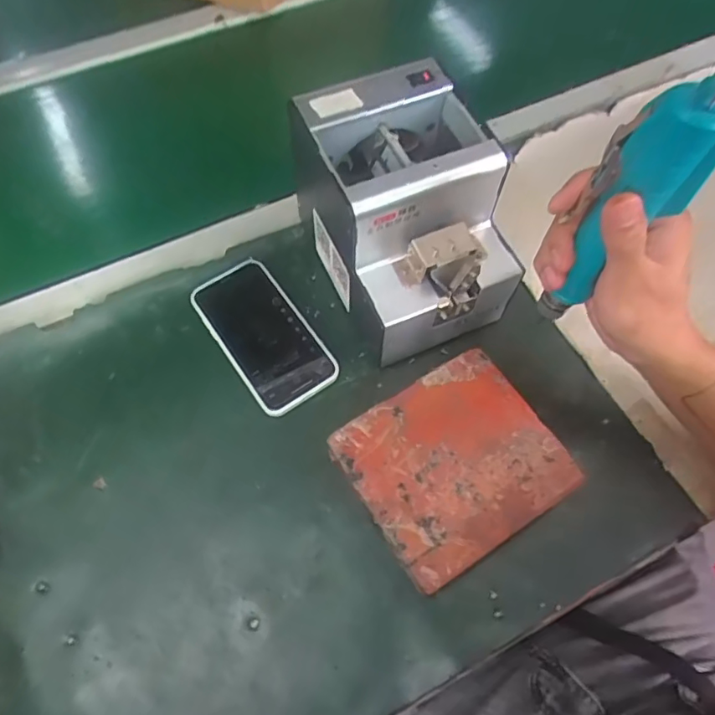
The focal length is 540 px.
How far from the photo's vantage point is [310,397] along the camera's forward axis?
0.454m

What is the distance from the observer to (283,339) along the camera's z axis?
472 mm

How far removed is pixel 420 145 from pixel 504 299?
150mm

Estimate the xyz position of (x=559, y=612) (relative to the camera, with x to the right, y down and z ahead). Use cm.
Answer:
(14.5, 18.3, 38.5)

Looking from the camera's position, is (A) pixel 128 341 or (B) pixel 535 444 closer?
(B) pixel 535 444

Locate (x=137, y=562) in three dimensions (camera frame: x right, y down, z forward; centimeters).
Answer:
(-16.2, 15.0, 39.4)

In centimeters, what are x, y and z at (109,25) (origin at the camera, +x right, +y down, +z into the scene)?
(-34.5, -46.2, 74.6)

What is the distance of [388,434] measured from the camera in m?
0.402

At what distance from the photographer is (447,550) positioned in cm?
36.8

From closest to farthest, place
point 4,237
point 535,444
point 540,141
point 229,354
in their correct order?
point 535,444, point 229,354, point 4,237, point 540,141

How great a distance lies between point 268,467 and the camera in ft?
1.393

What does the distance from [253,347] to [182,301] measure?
0.084 meters

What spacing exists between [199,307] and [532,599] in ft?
1.180

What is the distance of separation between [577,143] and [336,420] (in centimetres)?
43.5

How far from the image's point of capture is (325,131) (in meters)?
0.400

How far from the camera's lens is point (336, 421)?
448 mm

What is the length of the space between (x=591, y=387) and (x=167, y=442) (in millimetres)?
359

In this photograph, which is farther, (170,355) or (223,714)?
(170,355)

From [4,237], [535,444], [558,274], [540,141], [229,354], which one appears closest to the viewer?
[558,274]

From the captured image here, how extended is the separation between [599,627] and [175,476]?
1.381 feet

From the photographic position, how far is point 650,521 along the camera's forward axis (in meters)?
0.419

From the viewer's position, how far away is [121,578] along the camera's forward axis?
0.390 metres

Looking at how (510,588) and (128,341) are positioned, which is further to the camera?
(128,341)
